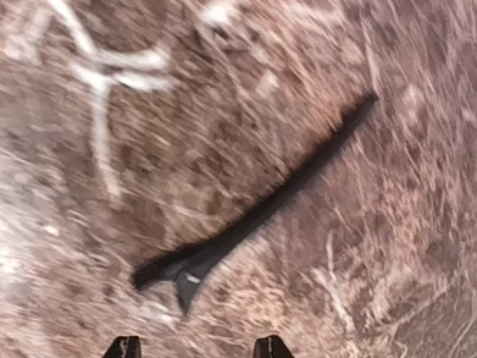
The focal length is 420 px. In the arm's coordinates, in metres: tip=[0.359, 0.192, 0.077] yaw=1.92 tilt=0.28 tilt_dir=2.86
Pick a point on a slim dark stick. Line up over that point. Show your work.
Slim dark stick: at (256, 213)
Going straight down, the gripper lands at: (169, 243)
Gap right in the image ≈ 0.034 m
Gap up in the image ≈ 0.010 m
Image right, in the arm's axes = (cos(yaw), sin(yaw)) = (cos(1.92), sin(1.92)) = (-0.342, 0.940)
Image up, in the arm's axes = (-sin(yaw), cos(yaw)) = (-0.940, -0.342)
Move = gap right × image right + gap up × image up = 0.034 × (-0.342, 0.940) + 0.010 × (-0.940, -0.342) = (-0.021, 0.029) m
Goal = tip + move = (0.359, 0.192) + (-0.021, 0.029) = (0.338, 0.221) m
Distance to move = √((-0.021)² + 0.029²) = 0.036 m
Lined up already (within 0.02 m)? 0.036 ≥ 0.02, so no
